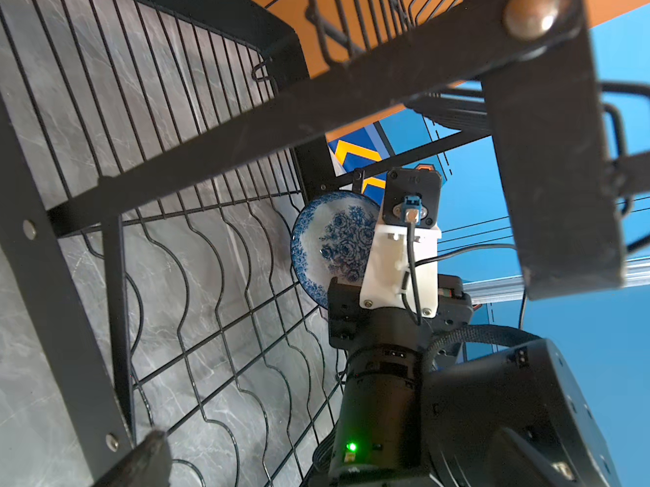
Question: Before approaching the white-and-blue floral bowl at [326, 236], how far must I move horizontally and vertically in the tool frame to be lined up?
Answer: Left by 0.3 cm; down by 5.4 cm.

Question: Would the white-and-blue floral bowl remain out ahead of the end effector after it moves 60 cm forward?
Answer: No.

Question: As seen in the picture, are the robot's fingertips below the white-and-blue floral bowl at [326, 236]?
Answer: Yes.

